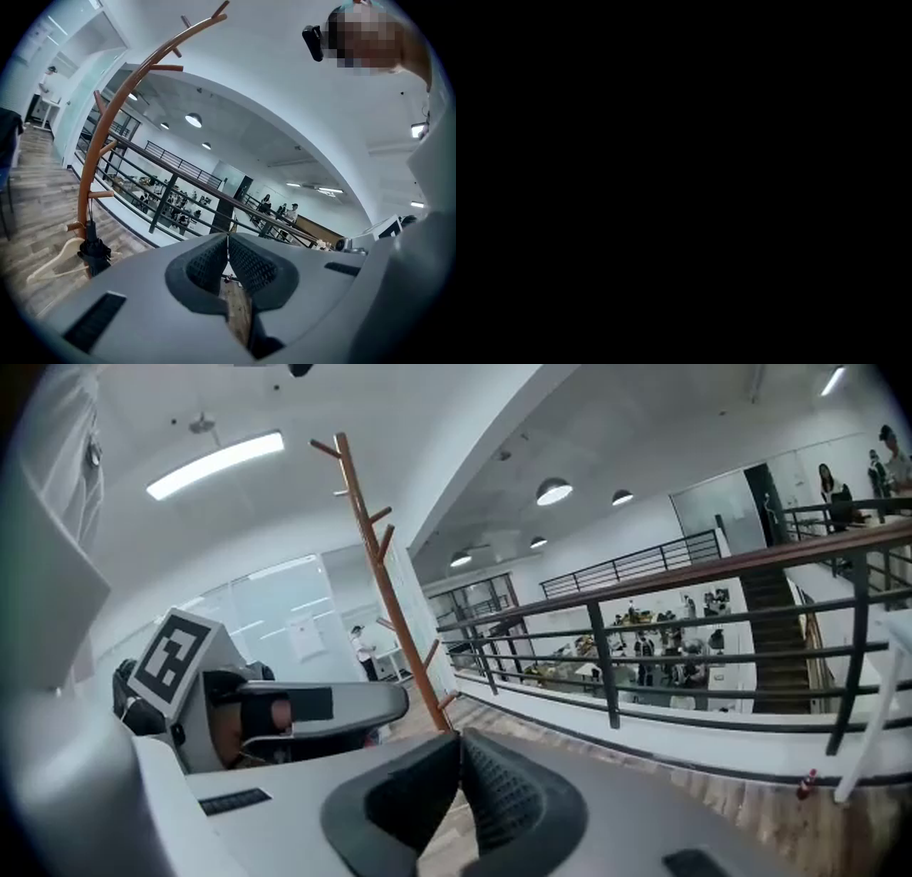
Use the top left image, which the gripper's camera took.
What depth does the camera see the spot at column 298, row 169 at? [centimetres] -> 504.2
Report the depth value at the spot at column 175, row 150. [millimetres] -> 6909
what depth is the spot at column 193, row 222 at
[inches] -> 219.5
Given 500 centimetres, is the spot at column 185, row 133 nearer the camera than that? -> No.
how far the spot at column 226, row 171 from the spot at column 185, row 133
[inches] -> 149.7
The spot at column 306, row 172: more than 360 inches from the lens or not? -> No.
